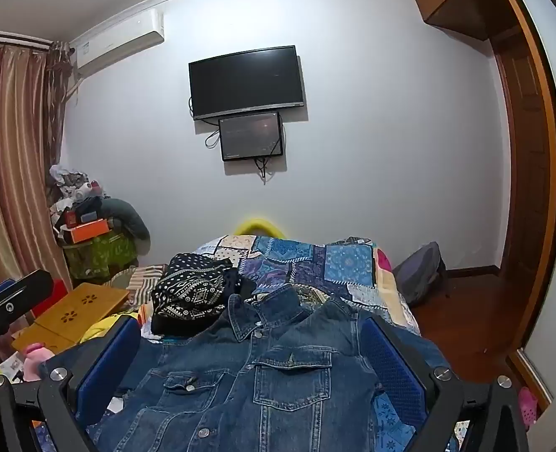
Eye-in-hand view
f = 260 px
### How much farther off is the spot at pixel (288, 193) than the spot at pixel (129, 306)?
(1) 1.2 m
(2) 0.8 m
(2) 0.8 m

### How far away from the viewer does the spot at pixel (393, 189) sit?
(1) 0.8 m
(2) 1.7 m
(2) 1.7 m

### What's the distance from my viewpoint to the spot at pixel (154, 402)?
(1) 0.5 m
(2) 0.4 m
(2) 0.4 m

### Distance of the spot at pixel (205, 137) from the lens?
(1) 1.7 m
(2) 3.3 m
(1) 1.7 m

